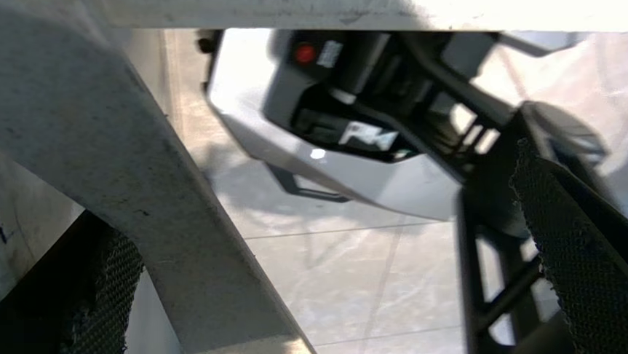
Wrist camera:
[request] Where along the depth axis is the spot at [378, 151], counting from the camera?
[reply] 101.7cm
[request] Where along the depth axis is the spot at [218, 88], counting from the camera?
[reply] 85.9cm
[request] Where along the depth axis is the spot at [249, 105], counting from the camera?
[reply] 89.2cm
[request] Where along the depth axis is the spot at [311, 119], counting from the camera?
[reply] 93.5cm
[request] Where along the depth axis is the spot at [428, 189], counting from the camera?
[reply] 111.6cm
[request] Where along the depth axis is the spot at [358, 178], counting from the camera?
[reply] 105.8cm
